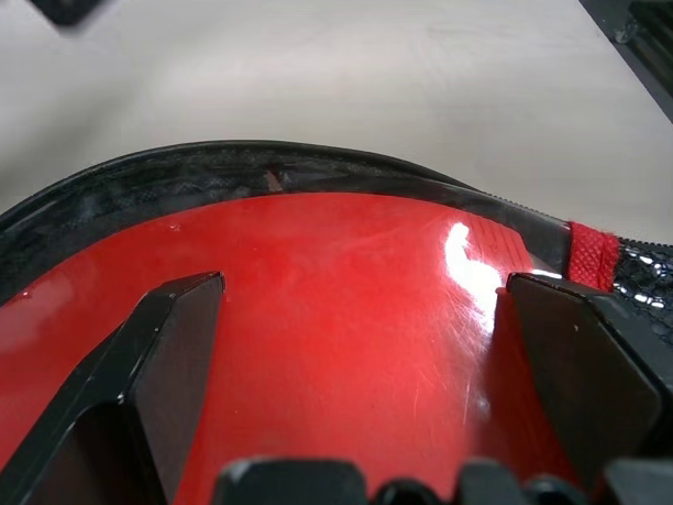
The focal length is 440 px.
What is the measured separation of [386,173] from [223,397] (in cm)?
7.5

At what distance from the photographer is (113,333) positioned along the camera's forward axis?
6.9 centimetres

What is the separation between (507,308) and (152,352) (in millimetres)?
79

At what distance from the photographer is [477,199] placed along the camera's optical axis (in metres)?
0.12

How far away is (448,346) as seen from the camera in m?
0.10

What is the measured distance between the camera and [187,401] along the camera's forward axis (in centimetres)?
7.9

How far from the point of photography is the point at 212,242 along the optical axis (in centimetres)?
12.1

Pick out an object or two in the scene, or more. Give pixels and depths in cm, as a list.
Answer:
- red rubber (464, 261): 11.3 cm

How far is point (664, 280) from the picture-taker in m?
0.10

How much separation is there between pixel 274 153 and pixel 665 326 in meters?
0.12

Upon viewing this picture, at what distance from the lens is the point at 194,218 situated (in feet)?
0.41

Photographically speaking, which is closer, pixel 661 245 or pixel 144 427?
pixel 144 427

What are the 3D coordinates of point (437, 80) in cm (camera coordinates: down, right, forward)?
(-9.1, 5.4, 22.8)

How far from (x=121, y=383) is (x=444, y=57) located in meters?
0.24

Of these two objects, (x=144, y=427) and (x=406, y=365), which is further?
(x=406, y=365)

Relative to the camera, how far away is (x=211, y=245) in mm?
120

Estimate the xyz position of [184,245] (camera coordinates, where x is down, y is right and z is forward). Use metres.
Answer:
(-0.002, -0.042, 0.120)

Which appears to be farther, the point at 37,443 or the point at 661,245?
the point at 661,245
